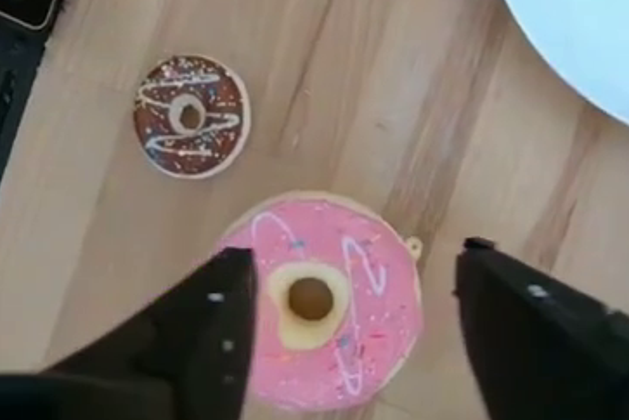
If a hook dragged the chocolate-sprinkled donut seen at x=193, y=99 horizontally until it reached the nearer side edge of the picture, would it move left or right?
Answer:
left
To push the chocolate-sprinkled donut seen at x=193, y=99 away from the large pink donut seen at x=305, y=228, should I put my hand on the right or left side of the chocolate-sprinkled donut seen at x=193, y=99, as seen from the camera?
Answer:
right
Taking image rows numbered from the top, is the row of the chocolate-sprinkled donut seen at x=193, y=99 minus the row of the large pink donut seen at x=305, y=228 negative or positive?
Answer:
negative
